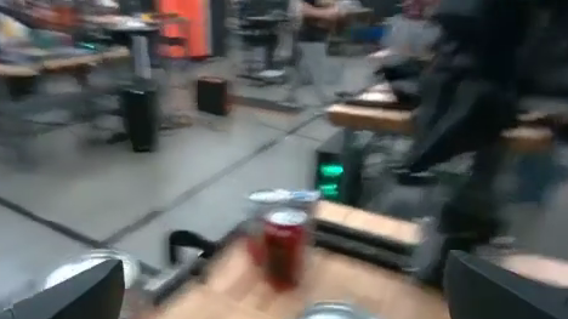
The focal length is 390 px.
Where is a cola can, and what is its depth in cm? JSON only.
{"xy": [266, 199], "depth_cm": 65.9}
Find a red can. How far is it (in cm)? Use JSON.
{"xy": [284, 220], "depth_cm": 59.6}
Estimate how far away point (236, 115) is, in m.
4.792
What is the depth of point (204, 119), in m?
4.647
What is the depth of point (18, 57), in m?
3.213
